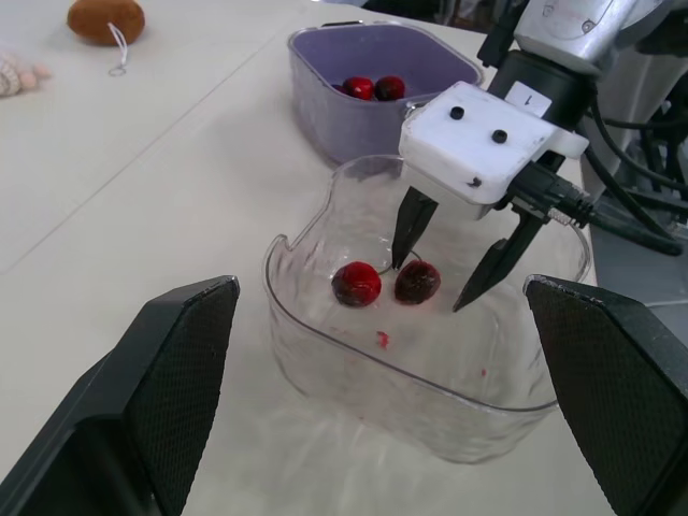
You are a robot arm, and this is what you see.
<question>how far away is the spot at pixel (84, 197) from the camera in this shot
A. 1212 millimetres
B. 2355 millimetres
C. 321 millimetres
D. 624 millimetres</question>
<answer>C</answer>
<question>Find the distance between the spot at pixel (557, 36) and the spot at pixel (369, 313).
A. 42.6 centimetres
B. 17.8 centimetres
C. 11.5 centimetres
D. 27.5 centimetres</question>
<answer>B</answer>
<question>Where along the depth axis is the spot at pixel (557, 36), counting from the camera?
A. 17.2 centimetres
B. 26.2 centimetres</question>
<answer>A</answer>
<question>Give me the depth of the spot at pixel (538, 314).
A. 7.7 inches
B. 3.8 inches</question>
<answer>B</answer>
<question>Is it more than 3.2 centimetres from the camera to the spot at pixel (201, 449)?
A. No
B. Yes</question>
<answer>B</answer>
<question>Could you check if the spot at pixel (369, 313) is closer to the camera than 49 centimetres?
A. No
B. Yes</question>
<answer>B</answer>
